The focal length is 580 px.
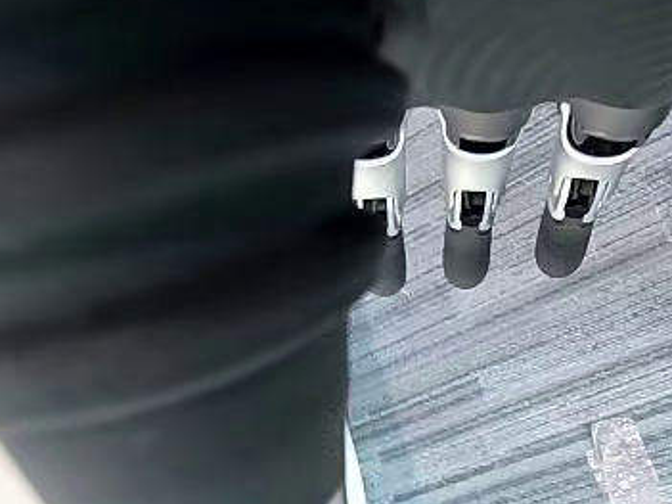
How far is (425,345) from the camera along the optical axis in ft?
2.12

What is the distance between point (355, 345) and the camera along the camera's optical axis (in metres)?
0.70

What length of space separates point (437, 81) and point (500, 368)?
0.56 metres

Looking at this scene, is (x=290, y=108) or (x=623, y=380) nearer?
(x=290, y=108)

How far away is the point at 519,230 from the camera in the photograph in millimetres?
608

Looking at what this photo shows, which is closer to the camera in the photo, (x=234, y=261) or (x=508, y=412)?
(x=234, y=261)

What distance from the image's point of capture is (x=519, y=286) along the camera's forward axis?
597mm

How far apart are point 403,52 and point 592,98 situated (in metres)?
0.04

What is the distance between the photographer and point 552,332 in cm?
56.8

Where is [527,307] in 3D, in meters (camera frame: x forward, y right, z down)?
(0.588, 0.203, 0.058)

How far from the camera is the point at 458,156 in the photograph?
0.474ft

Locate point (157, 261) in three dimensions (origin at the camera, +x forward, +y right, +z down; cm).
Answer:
(5.4, -1.5, 0.1)

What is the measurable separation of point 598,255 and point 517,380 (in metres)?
0.15

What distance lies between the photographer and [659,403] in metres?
0.50

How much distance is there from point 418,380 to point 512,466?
0.14 meters

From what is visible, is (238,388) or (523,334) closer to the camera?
(238,388)

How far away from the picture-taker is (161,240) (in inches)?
2.09

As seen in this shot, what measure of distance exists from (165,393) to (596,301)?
56.7 cm

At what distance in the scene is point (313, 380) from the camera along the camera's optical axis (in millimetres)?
66

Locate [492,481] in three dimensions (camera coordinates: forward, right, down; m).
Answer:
(0.574, 0.166, 0.245)

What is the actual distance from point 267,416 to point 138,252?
22 millimetres
